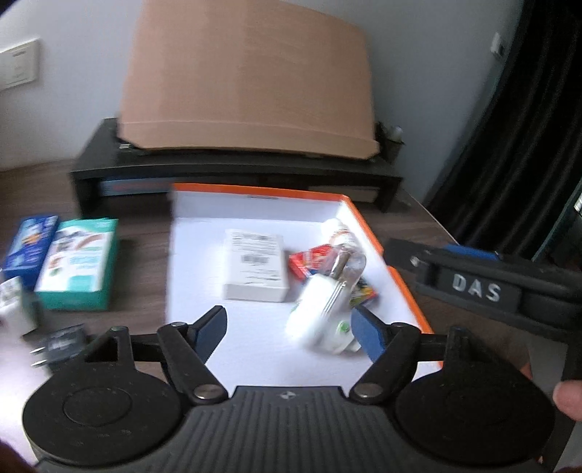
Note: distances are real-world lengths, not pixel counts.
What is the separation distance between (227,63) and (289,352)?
1.189ft

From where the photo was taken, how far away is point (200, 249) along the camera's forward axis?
29.2 cm

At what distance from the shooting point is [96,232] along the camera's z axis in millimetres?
229

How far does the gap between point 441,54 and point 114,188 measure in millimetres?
789

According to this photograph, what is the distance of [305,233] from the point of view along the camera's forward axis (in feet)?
1.179

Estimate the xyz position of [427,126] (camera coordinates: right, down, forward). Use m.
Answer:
(0.396, -0.349, 0.654)

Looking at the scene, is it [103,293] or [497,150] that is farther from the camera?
[497,150]

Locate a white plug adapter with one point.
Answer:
(15, 307)

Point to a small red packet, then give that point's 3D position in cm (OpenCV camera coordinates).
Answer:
(309, 260), at (2.1, 1.4, 29.3)

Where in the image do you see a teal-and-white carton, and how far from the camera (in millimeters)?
(78, 264), 195 millimeters

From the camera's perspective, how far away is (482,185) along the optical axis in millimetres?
660

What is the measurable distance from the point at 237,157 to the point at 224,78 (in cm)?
11.9

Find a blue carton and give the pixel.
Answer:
[31,246]

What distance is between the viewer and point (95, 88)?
315 millimetres

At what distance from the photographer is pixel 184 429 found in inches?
1.75

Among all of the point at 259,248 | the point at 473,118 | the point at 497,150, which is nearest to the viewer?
the point at 259,248

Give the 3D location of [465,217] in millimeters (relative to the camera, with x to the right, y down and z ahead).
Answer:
(545, -93, 715)

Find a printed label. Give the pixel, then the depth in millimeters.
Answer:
(255, 269), 255 millimeters

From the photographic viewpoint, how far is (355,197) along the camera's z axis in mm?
457

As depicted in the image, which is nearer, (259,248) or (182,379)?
(182,379)

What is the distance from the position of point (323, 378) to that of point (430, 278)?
0.143 meters

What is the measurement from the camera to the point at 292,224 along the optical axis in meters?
0.367
